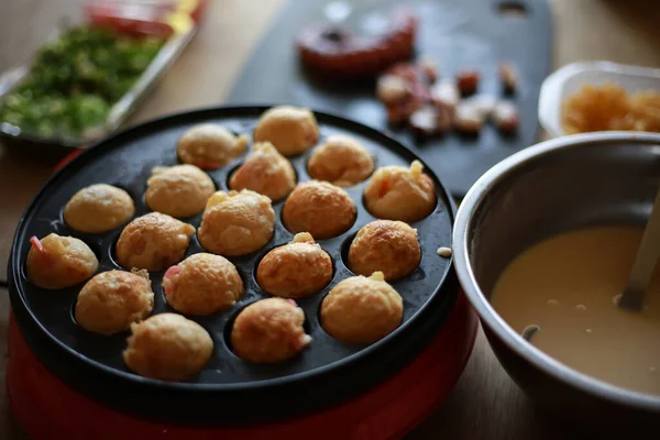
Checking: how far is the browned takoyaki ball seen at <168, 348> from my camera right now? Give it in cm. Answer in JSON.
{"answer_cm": 48}

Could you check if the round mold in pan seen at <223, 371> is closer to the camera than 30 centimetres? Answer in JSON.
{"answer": false}

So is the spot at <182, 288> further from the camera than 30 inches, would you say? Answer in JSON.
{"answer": false}

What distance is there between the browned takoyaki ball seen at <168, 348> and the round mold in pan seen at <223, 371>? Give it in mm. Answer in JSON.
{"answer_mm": 28}

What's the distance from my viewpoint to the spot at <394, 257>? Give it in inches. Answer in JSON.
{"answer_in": 21}

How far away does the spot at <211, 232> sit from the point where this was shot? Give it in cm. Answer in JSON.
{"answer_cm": 55}

